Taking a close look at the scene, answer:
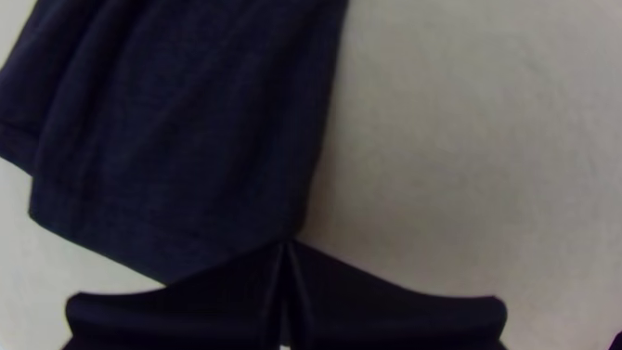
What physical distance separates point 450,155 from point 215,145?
0.330 ft

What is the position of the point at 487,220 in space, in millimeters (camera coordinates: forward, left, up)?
(123, -77, -20)

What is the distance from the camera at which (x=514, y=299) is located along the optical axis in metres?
0.121

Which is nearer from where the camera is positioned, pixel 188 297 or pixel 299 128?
pixel 188 297

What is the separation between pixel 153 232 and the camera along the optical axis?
13.9cm

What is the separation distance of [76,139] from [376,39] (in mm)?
162

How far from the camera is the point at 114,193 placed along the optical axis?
14.2 cm

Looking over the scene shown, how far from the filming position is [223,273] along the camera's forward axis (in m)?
0.067

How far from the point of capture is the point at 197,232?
0.137 meters

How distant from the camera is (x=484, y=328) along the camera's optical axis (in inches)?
1.60

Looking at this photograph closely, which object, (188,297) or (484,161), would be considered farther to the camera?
(484,161)

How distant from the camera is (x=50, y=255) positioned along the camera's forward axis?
157 millimetres

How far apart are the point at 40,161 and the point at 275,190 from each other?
0.458 feet

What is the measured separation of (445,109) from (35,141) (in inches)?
8.87

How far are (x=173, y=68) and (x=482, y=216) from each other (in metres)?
0.157

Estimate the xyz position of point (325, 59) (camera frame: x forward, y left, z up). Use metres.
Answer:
(0.132, -0.007, 0.050)

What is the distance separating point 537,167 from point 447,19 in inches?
3.11

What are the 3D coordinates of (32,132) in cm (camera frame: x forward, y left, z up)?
(14.1, 17.1, 2.5)

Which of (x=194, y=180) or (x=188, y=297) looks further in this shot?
(x=194, y=180)

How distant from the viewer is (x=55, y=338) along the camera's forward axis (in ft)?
0.522

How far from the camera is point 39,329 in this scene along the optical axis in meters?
0.162
